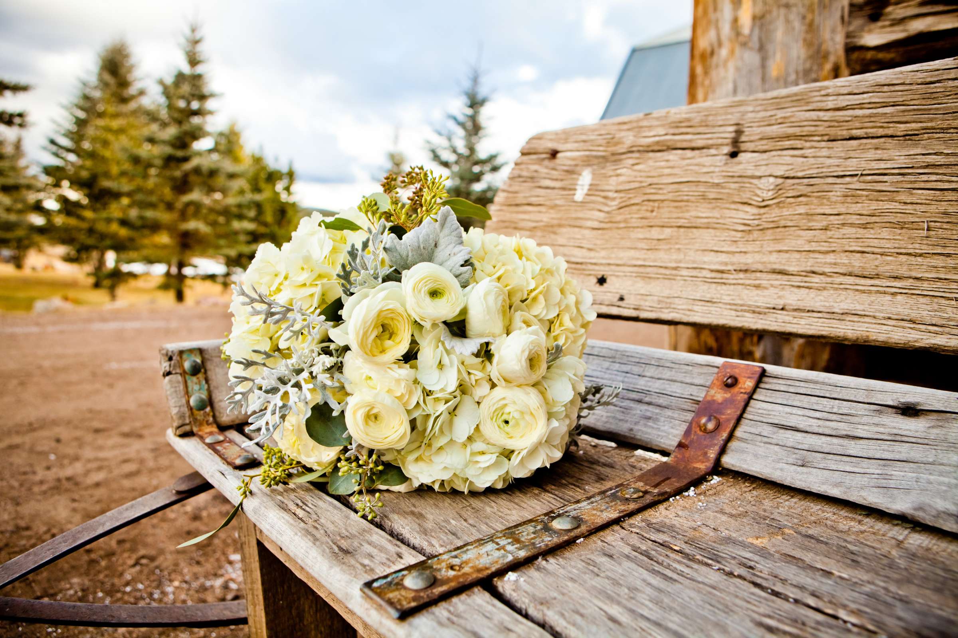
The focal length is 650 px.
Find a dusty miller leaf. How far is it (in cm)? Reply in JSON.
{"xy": [433, 247], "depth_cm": 49.3}
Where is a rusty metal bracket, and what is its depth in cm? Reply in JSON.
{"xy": [580, 511], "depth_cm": 44.1}
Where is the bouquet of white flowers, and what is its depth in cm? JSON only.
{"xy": [407, 349], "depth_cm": 47.2}
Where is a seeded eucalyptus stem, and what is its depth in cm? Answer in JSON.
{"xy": [363, 481], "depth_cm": 47.7}
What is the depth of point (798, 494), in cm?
47.8
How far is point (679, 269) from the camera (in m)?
0.691
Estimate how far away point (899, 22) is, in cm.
71.6
